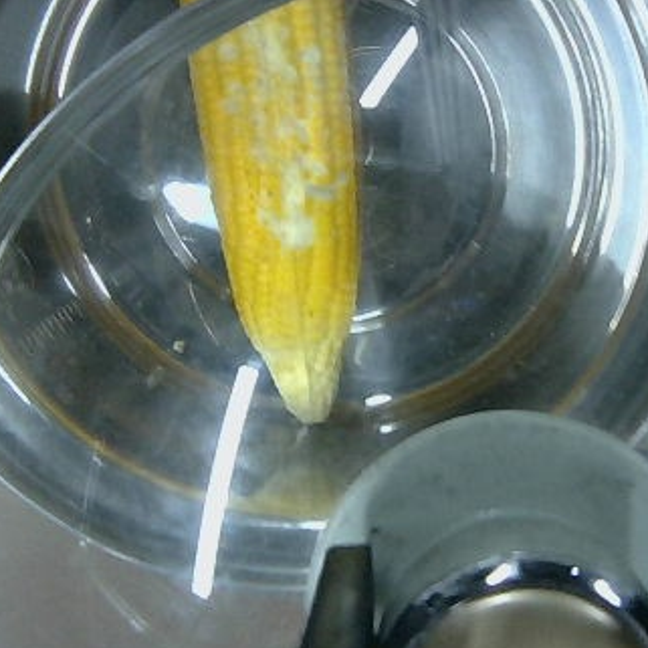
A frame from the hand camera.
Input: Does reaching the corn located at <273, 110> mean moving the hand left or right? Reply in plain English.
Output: To center on the corn located at <273, 110>, the arm must translate left.
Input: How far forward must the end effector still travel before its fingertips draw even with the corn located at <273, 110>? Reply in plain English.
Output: The corn located at <273, 110> lies ahead of the gripper tips, along the gripper axis, by 13.8 centimeters.
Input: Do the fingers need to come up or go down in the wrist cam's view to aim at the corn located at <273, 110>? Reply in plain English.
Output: To line up on the corn located at <273, 110>, the camera view shows the gripper should go up.
